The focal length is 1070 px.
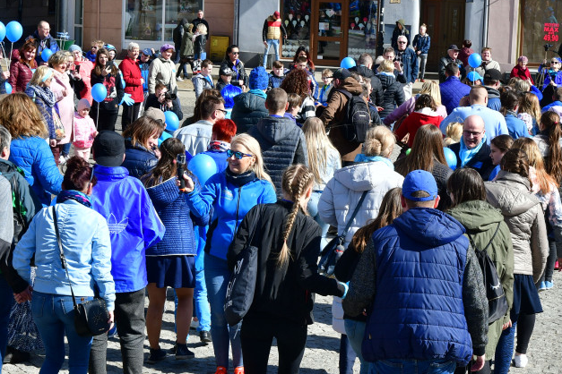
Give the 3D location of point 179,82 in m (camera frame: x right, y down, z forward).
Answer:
(-2.88, -2.97, 30.50)

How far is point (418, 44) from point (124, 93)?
53.0 ft

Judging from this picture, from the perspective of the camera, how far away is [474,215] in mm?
6121

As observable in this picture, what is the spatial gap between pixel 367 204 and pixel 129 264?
1.61 metres

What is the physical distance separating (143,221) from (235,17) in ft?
90.7

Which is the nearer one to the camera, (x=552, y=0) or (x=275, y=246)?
(x=275, y=246)

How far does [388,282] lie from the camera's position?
17.6ft

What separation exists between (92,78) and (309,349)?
8303 millimetres

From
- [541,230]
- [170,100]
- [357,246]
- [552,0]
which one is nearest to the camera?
[357,246]

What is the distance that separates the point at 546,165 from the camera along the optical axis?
9258 millimetres

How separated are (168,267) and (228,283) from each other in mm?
694

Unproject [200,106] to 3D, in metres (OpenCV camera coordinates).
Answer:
(-0.71, -0.71, 9.44)

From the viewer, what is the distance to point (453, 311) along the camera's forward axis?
5.36 m

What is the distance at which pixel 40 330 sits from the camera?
6.36m

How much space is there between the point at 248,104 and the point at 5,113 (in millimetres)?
3295

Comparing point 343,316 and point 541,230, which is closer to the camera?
point 343,316

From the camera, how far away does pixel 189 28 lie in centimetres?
3117

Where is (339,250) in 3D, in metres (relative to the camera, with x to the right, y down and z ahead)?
(0.39, 0.42, 7.14)

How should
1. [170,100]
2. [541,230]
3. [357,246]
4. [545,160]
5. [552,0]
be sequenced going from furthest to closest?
[552,0], [170,100], [545,160], [541,230], [357,246]

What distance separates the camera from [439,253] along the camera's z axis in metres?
5.34

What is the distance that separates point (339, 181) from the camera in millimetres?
7229

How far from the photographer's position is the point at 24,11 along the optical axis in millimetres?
42869

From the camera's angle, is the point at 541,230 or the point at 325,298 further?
the point at 325,298
